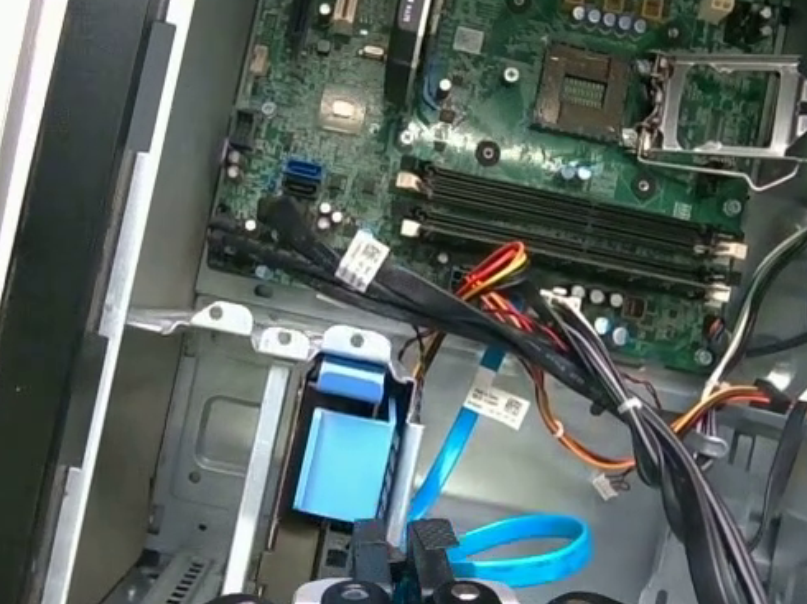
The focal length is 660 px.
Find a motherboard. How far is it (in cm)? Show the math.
Position in the image: (575, 111)
Endpoints: (255, 36), (765, 140)
Apparent span = √((765 - 255)² + (140 - 36)²) = 520 px
Real span ≈ 24.1 cm
Distance = focal length · real span / apparent span = 660 · 24.1 / 520 = 30.6 cm
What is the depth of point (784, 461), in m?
0.23
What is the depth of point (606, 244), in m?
0.30
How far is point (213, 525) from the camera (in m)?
0.32
